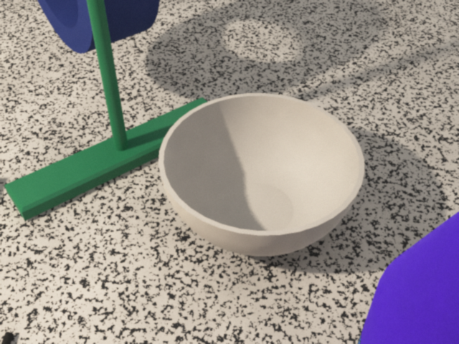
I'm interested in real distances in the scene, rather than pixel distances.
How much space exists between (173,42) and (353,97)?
173mm

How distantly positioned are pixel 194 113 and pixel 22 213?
126mm

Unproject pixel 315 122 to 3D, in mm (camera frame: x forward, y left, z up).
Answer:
(367, -57, 32)

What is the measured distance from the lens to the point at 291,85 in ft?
1.53

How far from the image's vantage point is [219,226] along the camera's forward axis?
29.2cm

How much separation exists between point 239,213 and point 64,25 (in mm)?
176

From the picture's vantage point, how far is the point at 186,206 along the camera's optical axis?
301mm

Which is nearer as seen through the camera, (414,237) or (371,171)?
(414,237)

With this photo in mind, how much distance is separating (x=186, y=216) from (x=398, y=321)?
0.17m

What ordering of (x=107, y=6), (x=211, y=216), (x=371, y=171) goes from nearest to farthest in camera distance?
(x=107, y=6) < (x=211, y=216) < (x=371, y=171)

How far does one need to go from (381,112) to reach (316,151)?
99 mm

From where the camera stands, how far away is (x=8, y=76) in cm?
47.4

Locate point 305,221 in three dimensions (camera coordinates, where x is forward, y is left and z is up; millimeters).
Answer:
(355, -49, -31)

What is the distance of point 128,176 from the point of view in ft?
1.28

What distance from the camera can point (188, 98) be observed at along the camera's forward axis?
453 millimetres

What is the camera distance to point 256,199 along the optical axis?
370 mm

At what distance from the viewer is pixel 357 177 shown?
0.32m

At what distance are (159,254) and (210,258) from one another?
0.103 feet

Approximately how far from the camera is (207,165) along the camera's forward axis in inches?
14.79

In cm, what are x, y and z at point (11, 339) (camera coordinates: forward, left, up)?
(30.0, 11.7, -9.0)

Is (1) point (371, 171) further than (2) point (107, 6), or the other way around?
(1) point (371, 171)

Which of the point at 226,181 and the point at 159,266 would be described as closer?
the point at 159,266

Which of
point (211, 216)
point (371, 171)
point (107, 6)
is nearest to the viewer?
point (107, 6)
